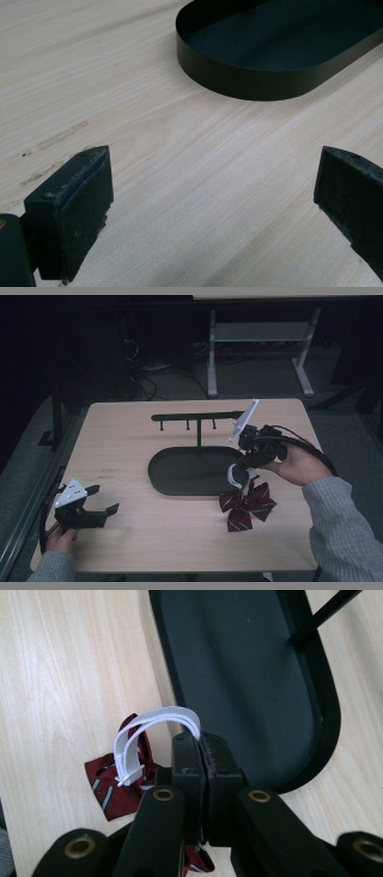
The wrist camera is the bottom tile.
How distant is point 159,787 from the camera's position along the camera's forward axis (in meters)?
0.075

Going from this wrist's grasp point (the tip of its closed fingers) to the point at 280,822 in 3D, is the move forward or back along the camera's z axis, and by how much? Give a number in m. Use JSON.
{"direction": "back", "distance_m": 0.050}

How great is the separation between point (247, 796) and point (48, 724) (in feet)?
0.815

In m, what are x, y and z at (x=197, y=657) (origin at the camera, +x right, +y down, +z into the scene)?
(0.005, -0.081, 0.280)

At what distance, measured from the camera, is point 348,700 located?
11.85 inches

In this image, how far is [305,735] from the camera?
0.947 feet

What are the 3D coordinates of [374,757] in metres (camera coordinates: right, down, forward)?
(0.197, 0.025, 0.299)

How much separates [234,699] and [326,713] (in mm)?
96

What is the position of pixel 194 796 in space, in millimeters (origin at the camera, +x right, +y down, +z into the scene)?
(1, 19, 79)

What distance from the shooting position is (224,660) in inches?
11.16

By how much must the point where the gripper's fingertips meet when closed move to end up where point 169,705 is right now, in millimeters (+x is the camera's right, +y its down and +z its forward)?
(-23, -38, 162)

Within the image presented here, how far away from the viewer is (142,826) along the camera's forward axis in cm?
5.9

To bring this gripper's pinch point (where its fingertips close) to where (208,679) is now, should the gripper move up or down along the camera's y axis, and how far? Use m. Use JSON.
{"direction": "up", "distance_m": 0.067}

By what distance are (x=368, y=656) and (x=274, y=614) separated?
0.381 feet

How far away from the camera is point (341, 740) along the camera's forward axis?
29.6 cm

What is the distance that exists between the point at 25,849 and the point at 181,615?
291 mm

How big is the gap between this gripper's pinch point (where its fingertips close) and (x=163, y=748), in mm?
161

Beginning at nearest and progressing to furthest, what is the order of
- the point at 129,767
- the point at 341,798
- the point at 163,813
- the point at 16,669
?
the point at 163,813
the point at 129,767
the point at 16,669
the point at 341,798

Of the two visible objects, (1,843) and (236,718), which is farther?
(1,843)

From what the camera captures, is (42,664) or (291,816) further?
(42,664)

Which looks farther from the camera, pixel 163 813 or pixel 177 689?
pixel 177 689

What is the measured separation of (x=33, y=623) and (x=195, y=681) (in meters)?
0.187

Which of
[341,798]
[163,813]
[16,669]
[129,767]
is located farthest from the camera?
[341,798]

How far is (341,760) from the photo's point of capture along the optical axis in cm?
29.4

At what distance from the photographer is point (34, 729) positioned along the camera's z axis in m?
0.255

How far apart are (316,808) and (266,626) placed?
20.3 cm

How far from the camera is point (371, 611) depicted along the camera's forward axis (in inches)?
12.38
